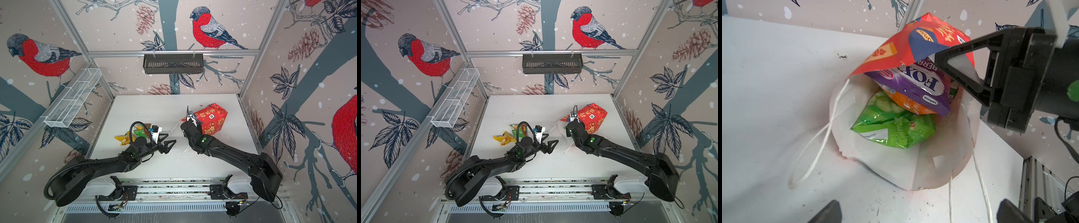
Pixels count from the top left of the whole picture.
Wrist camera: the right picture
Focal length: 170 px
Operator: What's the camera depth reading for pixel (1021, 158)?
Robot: It's 20.8 in away.
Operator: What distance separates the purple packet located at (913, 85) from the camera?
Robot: The purple packet located at (913, 85) sits about 9.2 in away.
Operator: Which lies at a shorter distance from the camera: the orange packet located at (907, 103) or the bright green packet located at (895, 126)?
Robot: The orange packet is in front.
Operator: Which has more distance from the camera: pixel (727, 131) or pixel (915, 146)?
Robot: pixel (915, 146)
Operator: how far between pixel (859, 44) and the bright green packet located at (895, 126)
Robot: They're about 15.3 in apart.
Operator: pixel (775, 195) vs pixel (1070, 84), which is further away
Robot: It's pixel (775, 195).
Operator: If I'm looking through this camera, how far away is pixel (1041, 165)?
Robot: It's about 21.4 in away.
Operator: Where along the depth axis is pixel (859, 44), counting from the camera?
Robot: It's roughly 23.1 in from the lens.
